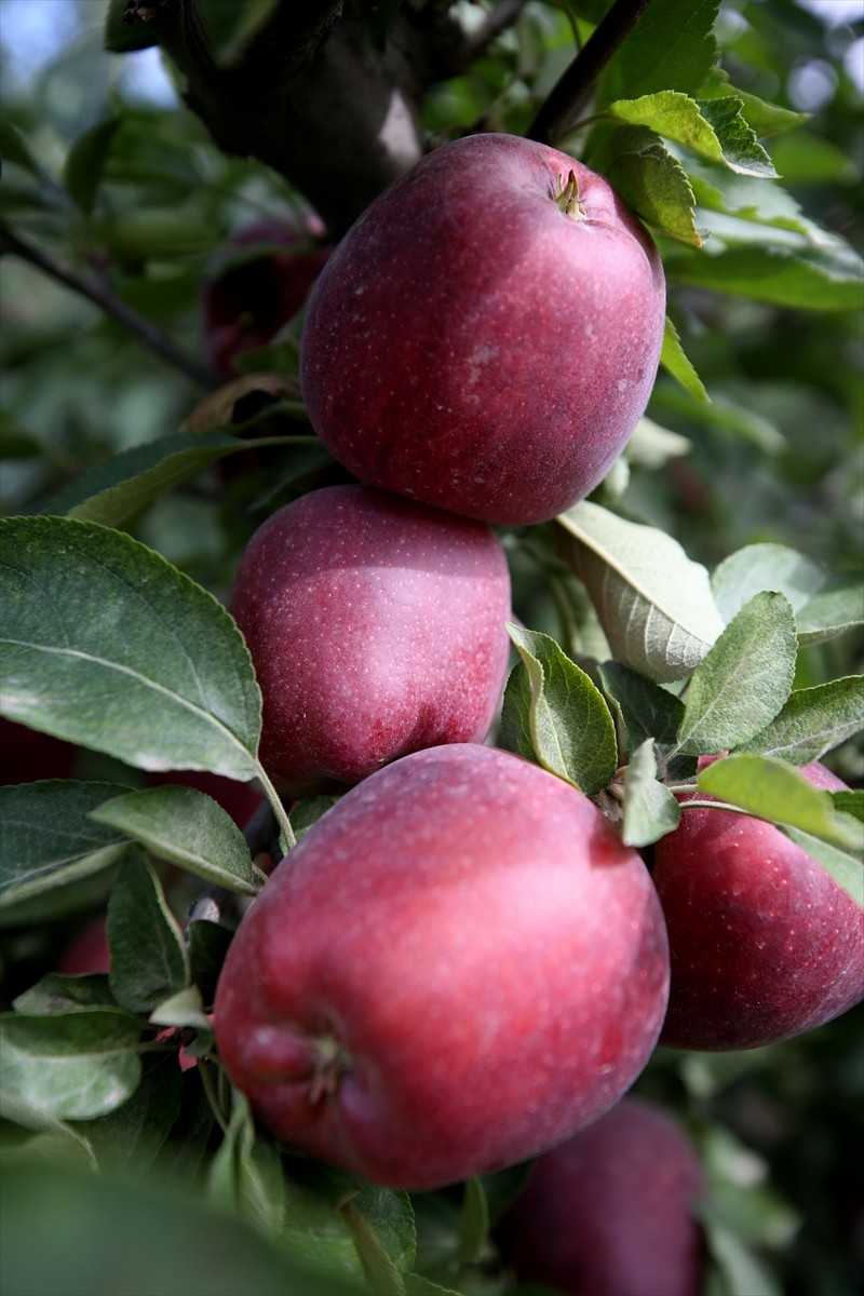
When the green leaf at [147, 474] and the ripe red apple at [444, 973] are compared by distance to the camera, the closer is the ripe red apple.
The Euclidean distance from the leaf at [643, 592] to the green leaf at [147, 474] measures 10 cm.
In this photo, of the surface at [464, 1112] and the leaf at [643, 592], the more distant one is the leaf at [643, 592].
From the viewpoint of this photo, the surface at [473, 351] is 31 cm away.
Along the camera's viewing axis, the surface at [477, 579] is 33 cm out.
